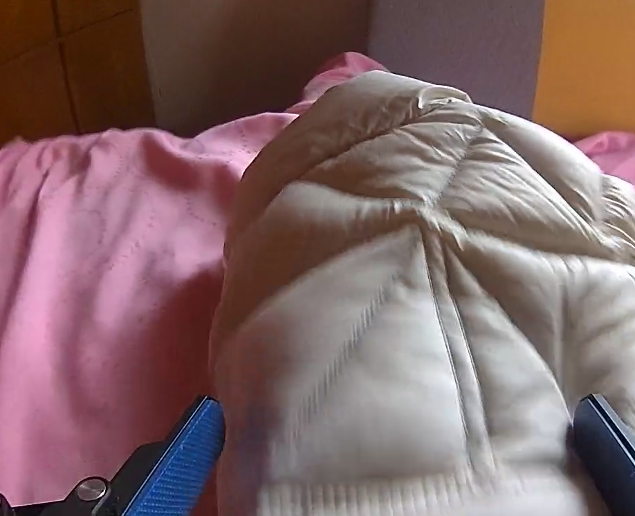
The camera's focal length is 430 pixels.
From the camera's viewpoint, the farther of the spot at (392, 160) and the spot at (620, 16) is the spot at (620, 16).
The nearer to the camera, of the spot at (173, 489) and the spot at (407, 6), is the spot at (173, 489).
The distance between the lens and the spot at (472, 512) is 7 cm.
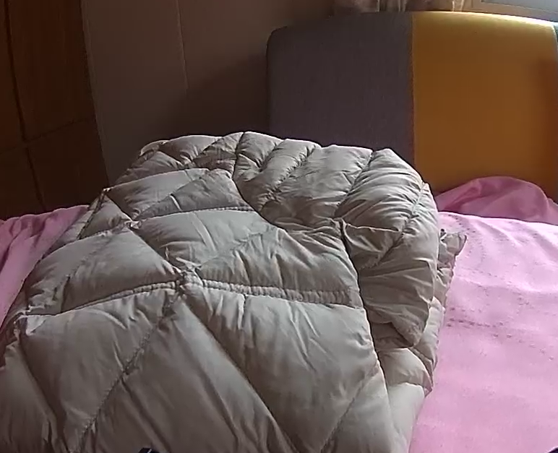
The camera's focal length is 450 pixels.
From the camera's viewpoint, the farther of the spot at (536, 423) and the spot at (70, 362) is the spot at (536, 423).
The nearer to the camera, of the spot at (100, 69) and the spot at (134, 289), is the spot at (134, 289).
The distance between the lens and the spot at (35, 315) is 22 cm.
